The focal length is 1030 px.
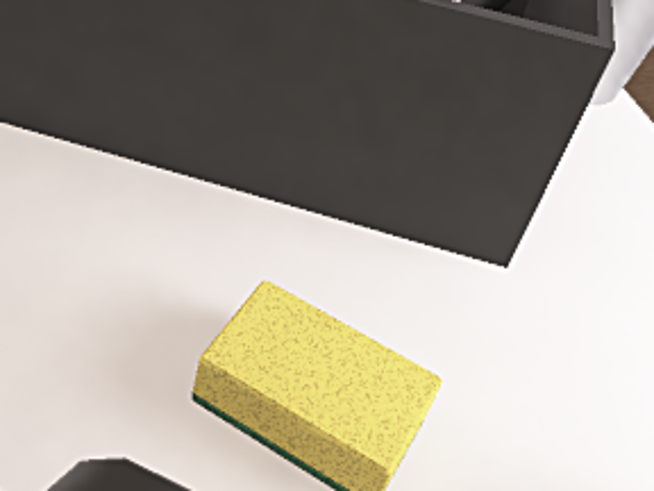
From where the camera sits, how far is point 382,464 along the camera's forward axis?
1.683ft

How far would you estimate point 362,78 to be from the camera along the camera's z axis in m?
0.596

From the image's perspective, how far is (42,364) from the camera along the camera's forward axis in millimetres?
547

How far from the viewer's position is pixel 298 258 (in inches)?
25.35

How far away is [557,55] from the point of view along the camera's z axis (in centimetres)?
56.6

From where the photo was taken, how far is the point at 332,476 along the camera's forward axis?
0.533 meters

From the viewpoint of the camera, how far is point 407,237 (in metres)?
0.675

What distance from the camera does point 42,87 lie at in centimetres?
64.0
